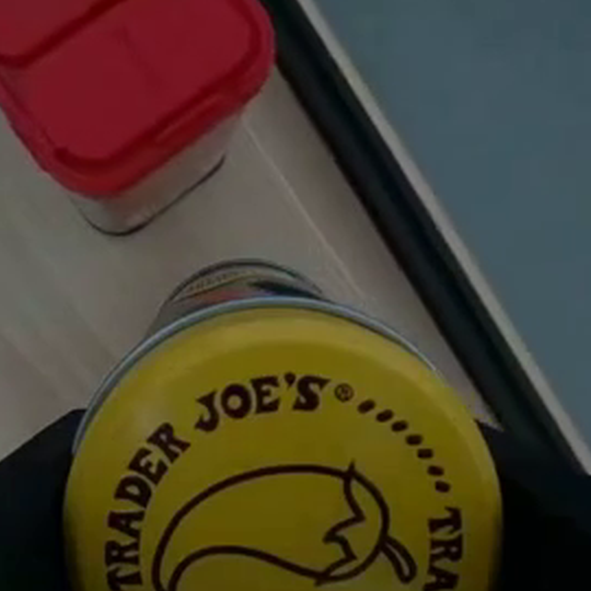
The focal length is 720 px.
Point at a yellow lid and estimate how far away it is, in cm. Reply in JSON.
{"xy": [285, 502], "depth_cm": 7.3}
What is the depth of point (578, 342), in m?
1.162
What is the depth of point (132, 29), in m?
0.118
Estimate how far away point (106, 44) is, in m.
0.119
